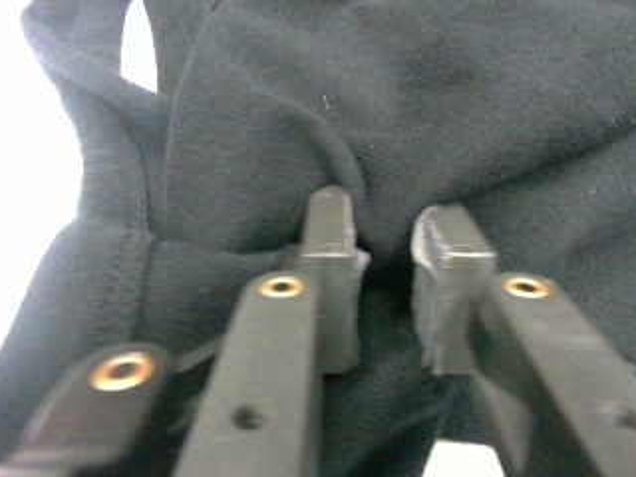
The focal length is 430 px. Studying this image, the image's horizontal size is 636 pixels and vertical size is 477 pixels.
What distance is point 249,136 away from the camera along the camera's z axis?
117 mm

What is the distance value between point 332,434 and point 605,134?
9.8cm

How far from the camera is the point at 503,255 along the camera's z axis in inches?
3.94

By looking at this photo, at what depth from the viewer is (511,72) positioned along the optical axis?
0.10 m

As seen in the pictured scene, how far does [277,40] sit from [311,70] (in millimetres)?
18

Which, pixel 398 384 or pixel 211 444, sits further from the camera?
pixel 398 384

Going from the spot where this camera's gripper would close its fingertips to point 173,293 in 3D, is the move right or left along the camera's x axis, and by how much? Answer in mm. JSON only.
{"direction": "left", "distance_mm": 51}

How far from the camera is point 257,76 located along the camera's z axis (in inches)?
5.04

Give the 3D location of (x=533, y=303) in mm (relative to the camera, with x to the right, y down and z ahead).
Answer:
(35, 11, 68)

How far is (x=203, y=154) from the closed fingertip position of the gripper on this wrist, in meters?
0.06

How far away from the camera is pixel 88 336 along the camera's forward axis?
95 mm

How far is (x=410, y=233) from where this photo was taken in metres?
0.10

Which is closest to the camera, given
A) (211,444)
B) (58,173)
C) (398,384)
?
(211,444)

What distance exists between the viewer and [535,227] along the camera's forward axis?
0.10 metres

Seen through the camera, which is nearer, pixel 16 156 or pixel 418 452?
pixel 418 452

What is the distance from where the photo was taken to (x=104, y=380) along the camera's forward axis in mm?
62

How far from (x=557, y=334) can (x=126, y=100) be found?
0.473ft

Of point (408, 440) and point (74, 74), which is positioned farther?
point (74, 74)

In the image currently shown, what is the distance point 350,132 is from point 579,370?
3.03 inches

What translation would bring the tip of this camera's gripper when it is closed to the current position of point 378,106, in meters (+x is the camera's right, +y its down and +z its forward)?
(-0.002, -0.042, 0.003)

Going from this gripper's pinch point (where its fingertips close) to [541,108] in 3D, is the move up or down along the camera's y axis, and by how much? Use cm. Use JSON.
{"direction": "up", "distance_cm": 3.7}

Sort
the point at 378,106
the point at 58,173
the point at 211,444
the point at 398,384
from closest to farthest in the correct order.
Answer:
the point at 211,444
the point at 398,384
the point at 378,106
the point at 58,173

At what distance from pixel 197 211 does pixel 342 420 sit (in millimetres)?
63

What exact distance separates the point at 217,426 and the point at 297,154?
76mm

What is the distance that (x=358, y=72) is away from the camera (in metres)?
0.12

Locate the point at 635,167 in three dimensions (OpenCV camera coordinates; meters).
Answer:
(0.084, -0.019, 0.107)

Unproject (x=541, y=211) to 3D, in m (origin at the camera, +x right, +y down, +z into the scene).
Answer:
(0.055, -0.007, 0.101)
